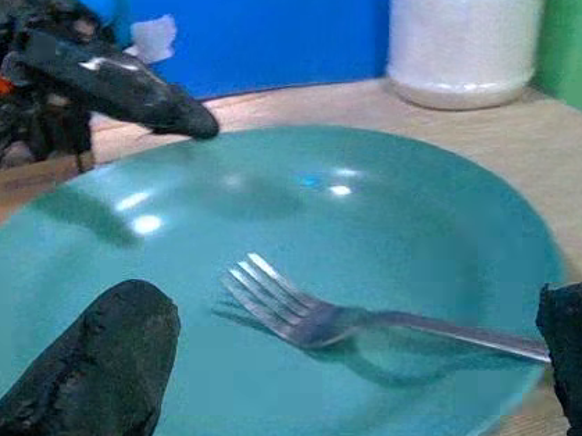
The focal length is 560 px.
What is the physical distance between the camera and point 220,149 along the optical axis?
30.4cm

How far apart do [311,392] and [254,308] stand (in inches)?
1.91

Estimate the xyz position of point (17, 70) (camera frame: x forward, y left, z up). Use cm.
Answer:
(25.6, 11.9, 6.4)

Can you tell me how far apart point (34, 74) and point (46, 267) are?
0.085m

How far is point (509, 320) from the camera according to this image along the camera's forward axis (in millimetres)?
182

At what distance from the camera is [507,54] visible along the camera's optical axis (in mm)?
386

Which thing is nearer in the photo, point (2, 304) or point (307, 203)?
point (2, 304)

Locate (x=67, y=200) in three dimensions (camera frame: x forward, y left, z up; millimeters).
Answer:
(270, 104, 8)

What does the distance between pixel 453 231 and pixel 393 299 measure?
4.1 cm

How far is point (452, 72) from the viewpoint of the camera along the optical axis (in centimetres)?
39.1

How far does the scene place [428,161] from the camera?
10.24 inches

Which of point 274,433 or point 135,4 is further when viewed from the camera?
point 135,4

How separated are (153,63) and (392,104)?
0.184 metres

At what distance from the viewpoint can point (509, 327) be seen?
0.586 ft

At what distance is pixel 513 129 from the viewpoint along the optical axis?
355 mm

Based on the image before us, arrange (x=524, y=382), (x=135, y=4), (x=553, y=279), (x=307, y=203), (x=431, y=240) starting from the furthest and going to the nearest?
(x=135, y=4) → (x=307, y=203) → (x=431, y=240) → (x=553, y=279) → (x=524, y=382)

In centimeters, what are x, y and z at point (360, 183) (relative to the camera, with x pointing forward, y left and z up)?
(27.5, -3.4, 1.6)

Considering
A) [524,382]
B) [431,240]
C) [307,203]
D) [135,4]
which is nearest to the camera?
[524,382]

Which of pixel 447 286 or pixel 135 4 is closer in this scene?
pixel 447 286

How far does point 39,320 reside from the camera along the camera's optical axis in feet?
0.697

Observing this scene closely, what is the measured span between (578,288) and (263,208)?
7.75 inches

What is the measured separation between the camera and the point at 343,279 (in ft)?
0.757

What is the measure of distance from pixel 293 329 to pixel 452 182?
10.0cm
